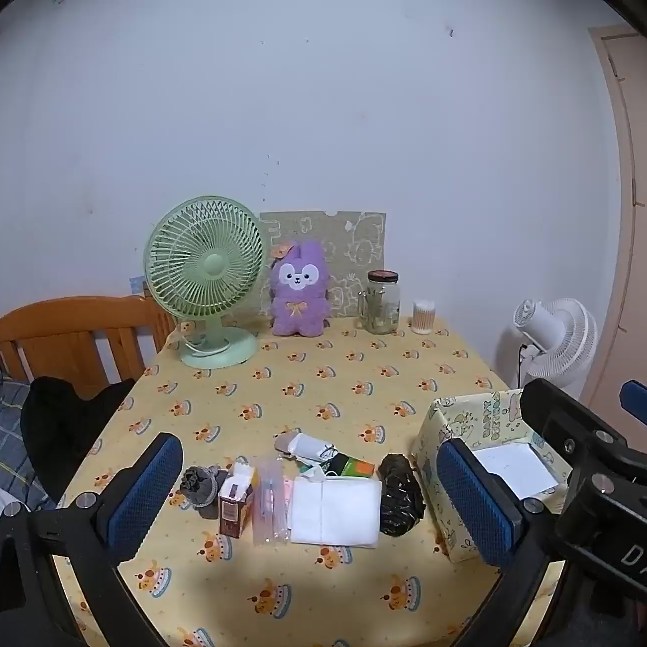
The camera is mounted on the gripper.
- Which way should I slide the crop box to centre the green desk fan, right or left?
- left
- Measuring sideways from the green desk fan, which edge of the frame, left or right, could a ruler reach only in the longest distance?
- right
- If a grayscale depth render shows close things white and distant things black, which would be whiter, the purple plush rabbit or the green desk fan?
- the green desk fan
